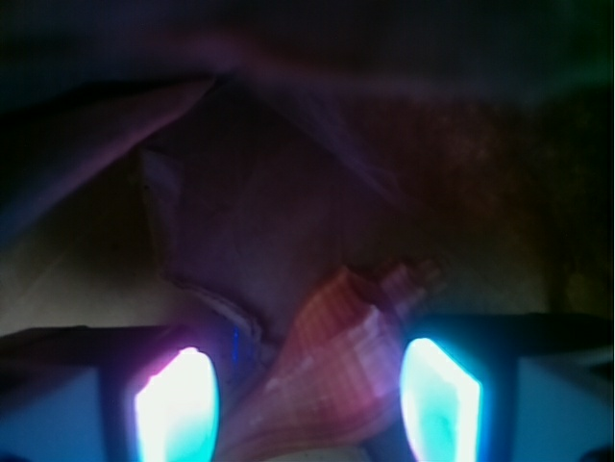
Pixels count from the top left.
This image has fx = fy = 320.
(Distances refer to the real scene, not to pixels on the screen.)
the spot at (212, 312) ↔ the spot at (316, 258) distance: 32 millimeters
the spot at (270, 191) depth from viewpoint: 87 millimeters
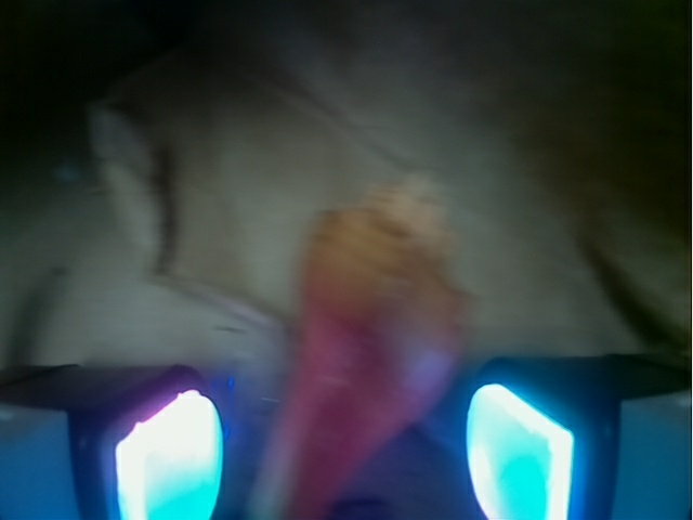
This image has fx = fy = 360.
the spot at (592, 206) ↔ the spot at (340, 219) distance: 62 millimeters
the spot at (457, 155) depth from viewpoint: 88 millimeters
